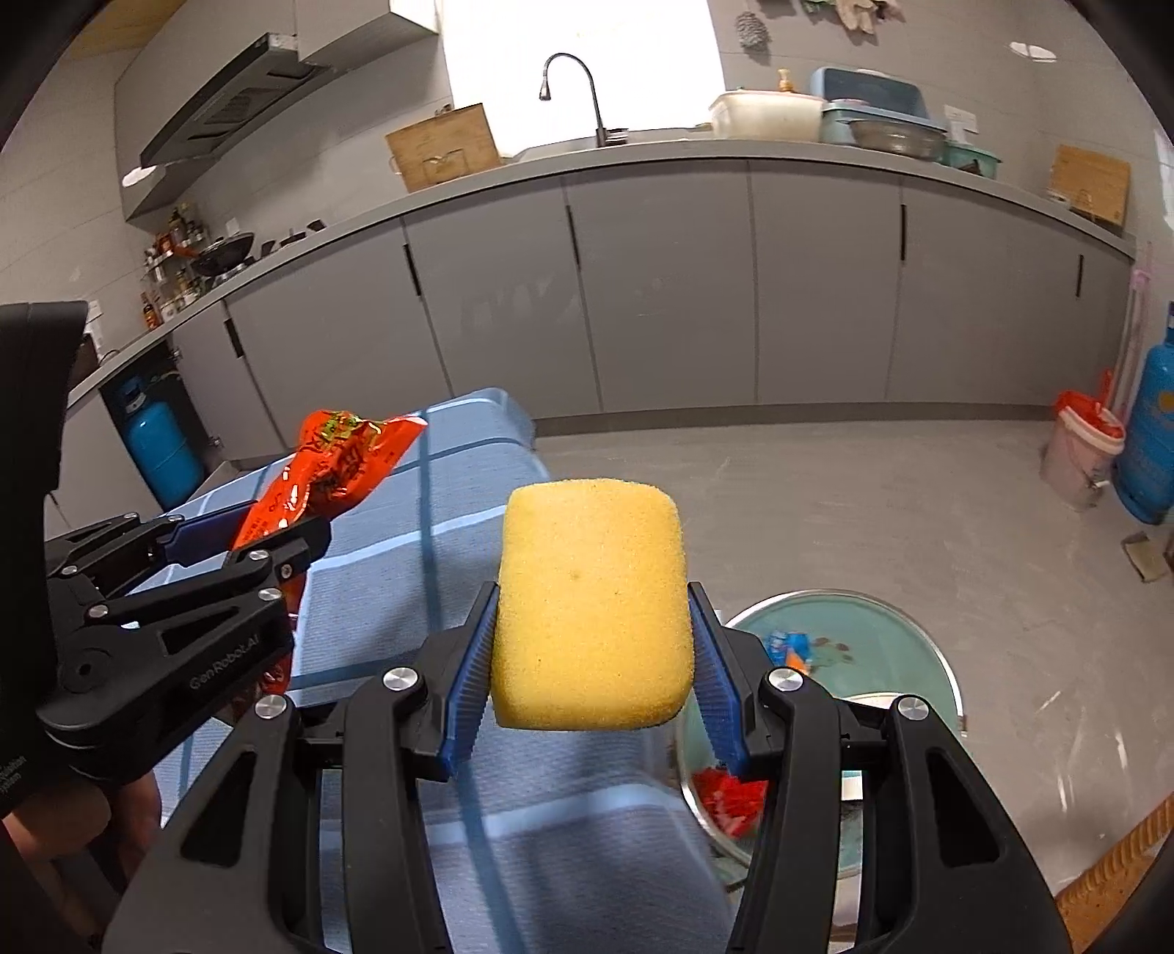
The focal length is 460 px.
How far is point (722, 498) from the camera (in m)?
1.022
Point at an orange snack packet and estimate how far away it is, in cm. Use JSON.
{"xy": [344, 455], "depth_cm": 17.4}
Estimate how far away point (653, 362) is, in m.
1.138
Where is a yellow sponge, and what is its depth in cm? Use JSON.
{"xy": [593, 643], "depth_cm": 10.3}
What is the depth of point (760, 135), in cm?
75.0
